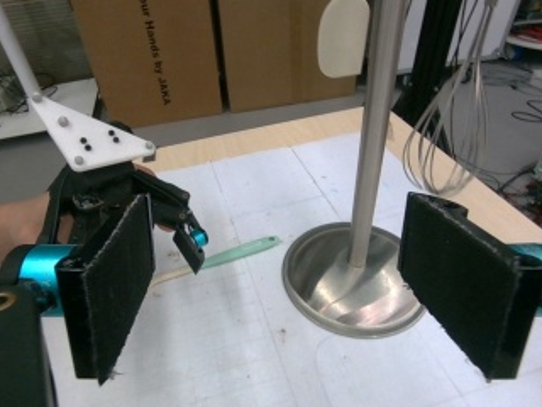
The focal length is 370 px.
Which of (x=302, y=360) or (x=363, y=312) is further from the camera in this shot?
(x=363, y=312)

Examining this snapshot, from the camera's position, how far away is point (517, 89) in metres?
2.072

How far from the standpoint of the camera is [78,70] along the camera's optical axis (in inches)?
94.82

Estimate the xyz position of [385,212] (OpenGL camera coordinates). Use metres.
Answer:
(0.138, -0.011, -0.462)

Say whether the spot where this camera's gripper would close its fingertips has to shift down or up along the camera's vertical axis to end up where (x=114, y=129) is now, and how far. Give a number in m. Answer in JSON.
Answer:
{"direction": "up", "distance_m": 0.062}

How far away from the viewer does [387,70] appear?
0.829ft

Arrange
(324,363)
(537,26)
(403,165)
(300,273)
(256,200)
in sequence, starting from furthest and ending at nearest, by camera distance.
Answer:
(537,26), (403,165), (256,200), (300,273), (324,363)

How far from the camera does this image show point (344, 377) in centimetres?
31.2

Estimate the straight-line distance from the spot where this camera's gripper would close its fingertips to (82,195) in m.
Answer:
0.223

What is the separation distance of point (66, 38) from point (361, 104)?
6.265ft

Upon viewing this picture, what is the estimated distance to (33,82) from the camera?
1.941 metres

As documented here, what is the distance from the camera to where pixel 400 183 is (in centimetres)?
50.4

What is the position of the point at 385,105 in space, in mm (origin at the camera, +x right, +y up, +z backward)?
(80, 69, -268)

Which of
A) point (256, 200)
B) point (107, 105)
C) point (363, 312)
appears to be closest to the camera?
point (363, 312)

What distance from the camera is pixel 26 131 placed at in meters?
1.822

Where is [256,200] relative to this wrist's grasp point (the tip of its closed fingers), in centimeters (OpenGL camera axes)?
(-1.9, 1.0, -37.6)

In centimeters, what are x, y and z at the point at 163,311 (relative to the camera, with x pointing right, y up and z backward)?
(-10.9, -10.9, -36.4)

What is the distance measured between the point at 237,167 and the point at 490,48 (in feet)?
7.526

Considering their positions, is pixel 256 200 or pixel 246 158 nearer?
pixel 256 200

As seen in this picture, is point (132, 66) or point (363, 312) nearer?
point (363, 312)

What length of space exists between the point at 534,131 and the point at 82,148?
6.613ft

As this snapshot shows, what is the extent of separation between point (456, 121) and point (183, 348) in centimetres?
188.2

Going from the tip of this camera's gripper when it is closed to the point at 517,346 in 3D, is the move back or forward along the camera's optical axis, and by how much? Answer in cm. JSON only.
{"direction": "back", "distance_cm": 4.1}

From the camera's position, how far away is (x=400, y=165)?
0.535m

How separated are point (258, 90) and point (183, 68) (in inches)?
16.11

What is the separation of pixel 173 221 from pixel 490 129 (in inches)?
73.50

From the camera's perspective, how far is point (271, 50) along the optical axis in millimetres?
1864
